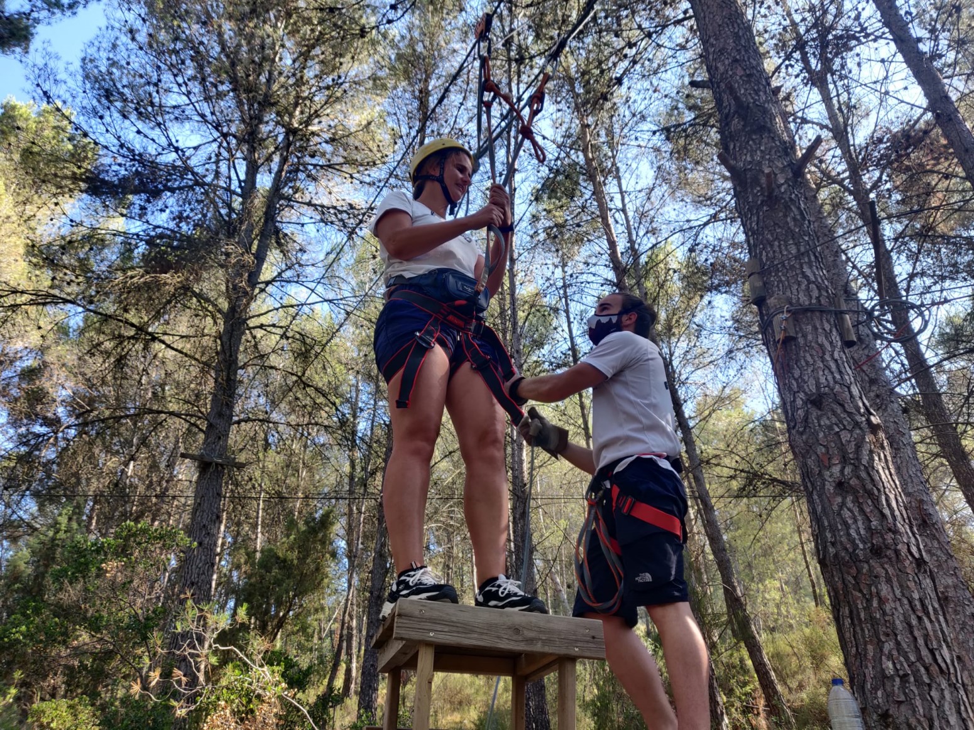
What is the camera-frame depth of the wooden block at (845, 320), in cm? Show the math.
Edge pixels: (837, 295), (852, 347)
Actual span across the view ~ 28.7 cm
Span in pixels = sqrt((852 - 837)**2 + (347 - 295)**2) = 54 px
Focal length ~ 590 px
Distance from the camera = focal length * actual span / span in pixels = 590 * 28.7 / 54 = 313.6 cm
